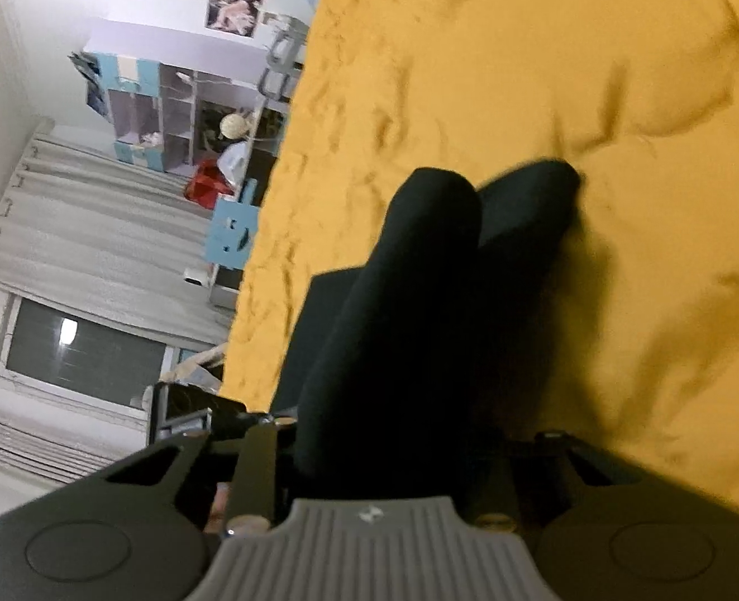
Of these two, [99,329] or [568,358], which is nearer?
[568,358]

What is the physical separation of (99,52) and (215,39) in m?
0.747

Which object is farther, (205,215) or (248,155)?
(205,215)

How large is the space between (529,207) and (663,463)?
0.089 metres

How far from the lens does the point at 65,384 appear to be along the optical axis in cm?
263.8

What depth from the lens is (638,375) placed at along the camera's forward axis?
102mm

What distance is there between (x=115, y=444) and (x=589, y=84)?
11.316 feet

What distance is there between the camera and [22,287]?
250.4cm

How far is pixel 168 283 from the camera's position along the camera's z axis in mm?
2975

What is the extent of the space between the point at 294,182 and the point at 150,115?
226.4cm

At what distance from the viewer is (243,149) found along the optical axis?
253.1 centimetres

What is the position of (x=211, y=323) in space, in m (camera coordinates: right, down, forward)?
(-1.195, 0.169, 3.048)

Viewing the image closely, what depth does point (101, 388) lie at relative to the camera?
2.767m

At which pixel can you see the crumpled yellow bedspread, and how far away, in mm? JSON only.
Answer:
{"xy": [629, 165], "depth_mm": 123}

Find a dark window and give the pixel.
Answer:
[81, 355]

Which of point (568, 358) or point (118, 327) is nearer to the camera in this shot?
point (568, 358)

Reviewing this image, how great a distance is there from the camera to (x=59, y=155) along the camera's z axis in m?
2.789

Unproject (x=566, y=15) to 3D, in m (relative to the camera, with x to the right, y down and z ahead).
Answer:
(0.100, -0.146, 0.163)

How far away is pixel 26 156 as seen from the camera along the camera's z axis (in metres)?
2.647
